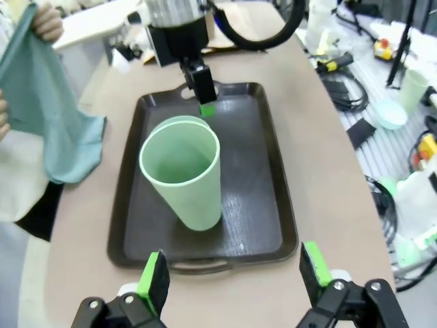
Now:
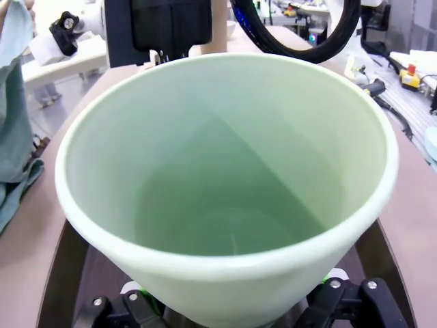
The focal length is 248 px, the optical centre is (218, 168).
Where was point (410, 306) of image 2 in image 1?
[293, 210]
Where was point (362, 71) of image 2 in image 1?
[335, 44]
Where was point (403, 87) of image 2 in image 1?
[376, 58]
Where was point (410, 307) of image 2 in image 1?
[293, 210]
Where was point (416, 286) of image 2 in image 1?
[309, 205]
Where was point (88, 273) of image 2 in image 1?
[134, 193]
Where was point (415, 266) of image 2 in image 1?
[311, 194]
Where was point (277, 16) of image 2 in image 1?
out of view
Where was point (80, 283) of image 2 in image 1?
[130, 199]
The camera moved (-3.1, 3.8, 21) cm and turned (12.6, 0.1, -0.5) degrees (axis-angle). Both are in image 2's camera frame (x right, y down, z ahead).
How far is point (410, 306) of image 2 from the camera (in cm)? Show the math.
Same point in image 1: (293, 210)
Lens distortion: too large to triangulate
Depth by eye ≈ 12.0 cm
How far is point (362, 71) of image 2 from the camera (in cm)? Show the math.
Same point in image 1: (335, 44)
Lens distortion: too large to triangulate
Depth by eye ≈ 73.9 cm
